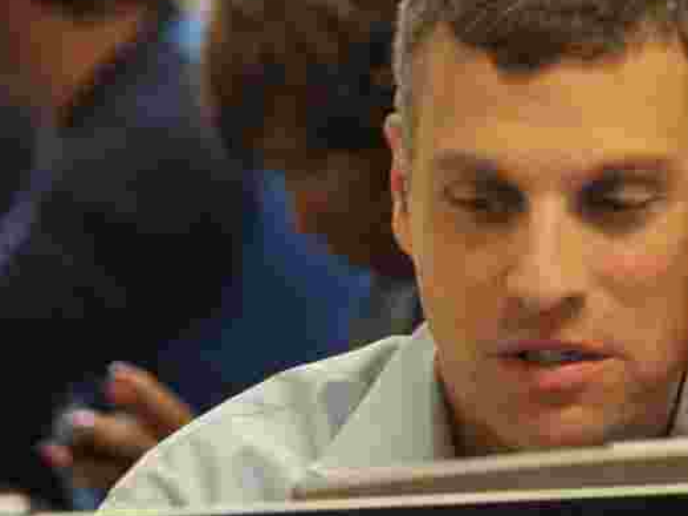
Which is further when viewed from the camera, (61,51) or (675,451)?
(61,51)

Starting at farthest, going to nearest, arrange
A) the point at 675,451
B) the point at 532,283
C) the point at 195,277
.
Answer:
the point at 195,277 > the point at 532,283 > the point at 675,451

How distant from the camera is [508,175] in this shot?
3.32 m

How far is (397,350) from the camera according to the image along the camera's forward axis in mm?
3642

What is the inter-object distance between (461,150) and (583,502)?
0.85m

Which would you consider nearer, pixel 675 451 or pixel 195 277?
pixel 675 451

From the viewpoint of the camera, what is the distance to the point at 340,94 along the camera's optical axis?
5.25 metres

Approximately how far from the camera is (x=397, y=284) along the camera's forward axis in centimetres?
540

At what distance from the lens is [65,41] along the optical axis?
261 inches

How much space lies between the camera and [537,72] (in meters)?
3.33

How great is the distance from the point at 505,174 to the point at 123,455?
8.15 ft

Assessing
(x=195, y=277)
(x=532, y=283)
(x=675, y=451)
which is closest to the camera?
(x=675, y=451)

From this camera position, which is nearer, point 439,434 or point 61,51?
point 439,434

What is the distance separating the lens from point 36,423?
657 cm

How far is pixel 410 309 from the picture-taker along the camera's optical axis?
17.1 feet

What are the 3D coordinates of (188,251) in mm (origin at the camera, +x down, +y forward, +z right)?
(-8, 6184, -184)

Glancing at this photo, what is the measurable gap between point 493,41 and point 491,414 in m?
0.26

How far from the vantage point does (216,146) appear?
6307mm

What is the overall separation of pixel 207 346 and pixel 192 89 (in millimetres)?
408

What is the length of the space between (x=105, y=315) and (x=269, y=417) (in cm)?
278

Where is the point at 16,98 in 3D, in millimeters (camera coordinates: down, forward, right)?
(-285, 9334, -587)

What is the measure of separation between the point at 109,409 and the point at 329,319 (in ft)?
1.20

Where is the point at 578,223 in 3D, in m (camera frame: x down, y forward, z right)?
(-0.02, 3.32, 0.15)
